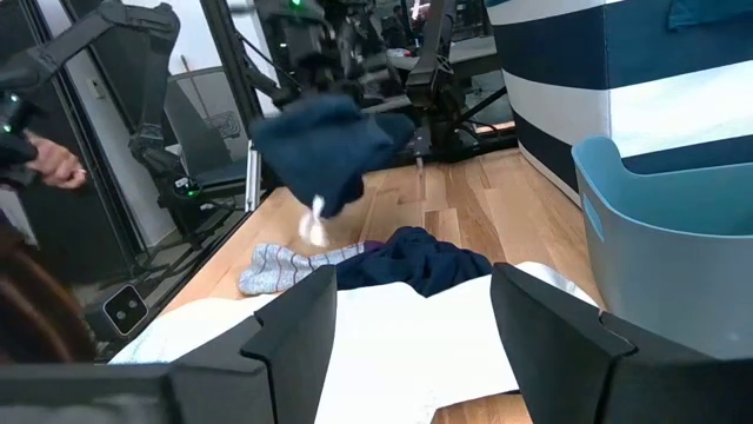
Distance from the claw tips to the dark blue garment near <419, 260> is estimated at 22.2 centimeters.
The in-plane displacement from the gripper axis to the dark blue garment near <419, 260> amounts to 2.2 centimeters to the right and 9.8 centimeters down.
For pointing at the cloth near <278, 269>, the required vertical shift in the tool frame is down.
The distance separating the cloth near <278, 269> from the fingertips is 37.5 centimeters.
